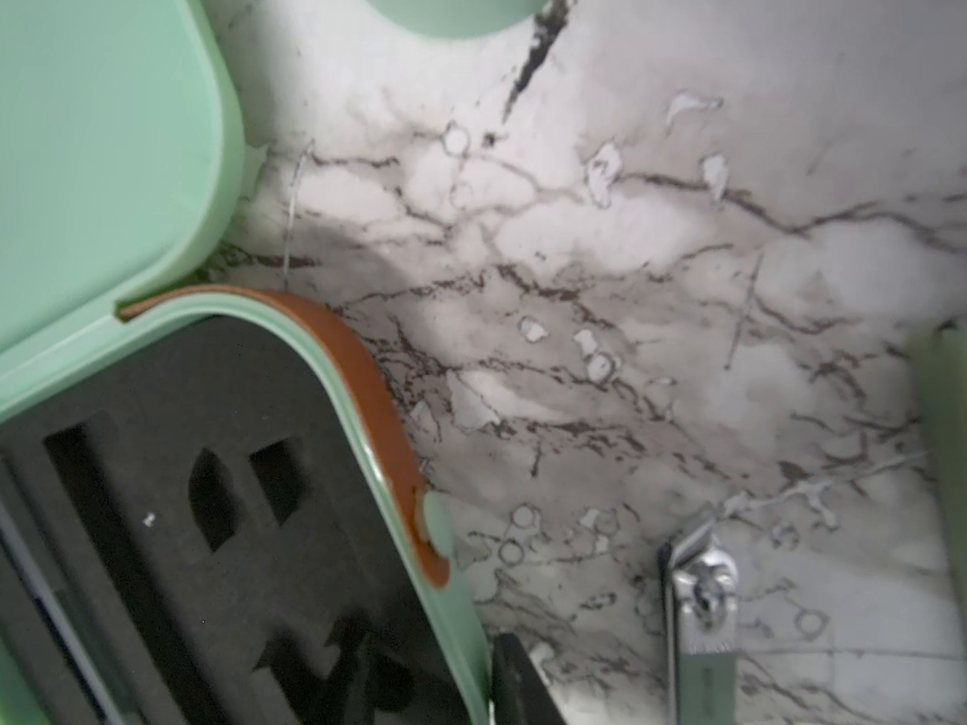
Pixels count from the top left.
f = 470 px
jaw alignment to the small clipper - right: 0.049 meters / up: 0.010 meters
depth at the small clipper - 0.088 meters
